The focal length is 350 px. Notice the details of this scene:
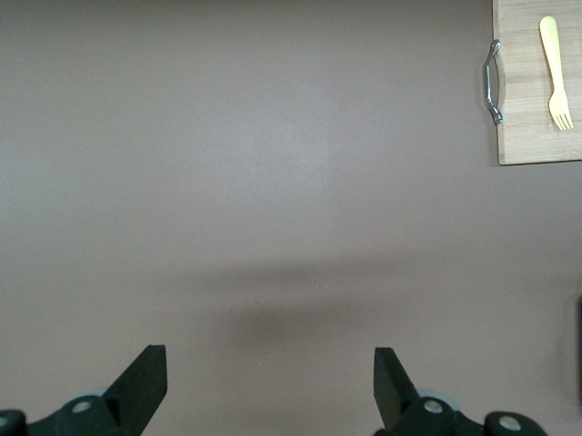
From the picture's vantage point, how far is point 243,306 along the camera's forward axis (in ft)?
1.734

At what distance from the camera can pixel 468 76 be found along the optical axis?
1.684ft

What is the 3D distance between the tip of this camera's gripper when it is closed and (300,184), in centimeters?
37.5

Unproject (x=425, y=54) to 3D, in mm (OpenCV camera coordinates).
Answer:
(192, -244, 511)

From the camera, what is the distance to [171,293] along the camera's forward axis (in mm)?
527

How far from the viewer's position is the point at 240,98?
1.681ft

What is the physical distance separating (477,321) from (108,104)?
639 millimetres

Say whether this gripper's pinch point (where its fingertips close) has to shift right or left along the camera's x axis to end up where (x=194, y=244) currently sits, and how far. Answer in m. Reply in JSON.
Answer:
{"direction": "left", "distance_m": 0.138}

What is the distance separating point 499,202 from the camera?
52.4 centimetres

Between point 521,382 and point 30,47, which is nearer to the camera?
point 30,47

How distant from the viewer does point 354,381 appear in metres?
0.536

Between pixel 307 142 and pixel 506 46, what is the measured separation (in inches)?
12.60

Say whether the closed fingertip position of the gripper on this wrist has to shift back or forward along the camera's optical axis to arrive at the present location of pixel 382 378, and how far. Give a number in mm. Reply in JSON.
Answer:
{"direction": "back", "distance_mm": 29}

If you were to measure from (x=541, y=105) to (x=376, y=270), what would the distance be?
0.341 meters

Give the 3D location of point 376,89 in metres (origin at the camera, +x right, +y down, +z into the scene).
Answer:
(0.121, -0.194, 0.513)

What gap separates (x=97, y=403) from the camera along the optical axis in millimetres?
105

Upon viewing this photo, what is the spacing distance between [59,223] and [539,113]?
72.8cm

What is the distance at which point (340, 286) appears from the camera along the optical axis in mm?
528

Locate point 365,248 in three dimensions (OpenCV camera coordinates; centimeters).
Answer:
(10.6, 4.0, 52.6)

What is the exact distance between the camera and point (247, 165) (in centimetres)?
51.8

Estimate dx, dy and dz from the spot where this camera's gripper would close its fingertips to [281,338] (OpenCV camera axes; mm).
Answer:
(-8, 114, 367)

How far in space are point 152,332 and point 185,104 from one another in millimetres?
345

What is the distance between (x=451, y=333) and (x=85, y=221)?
57.5cm
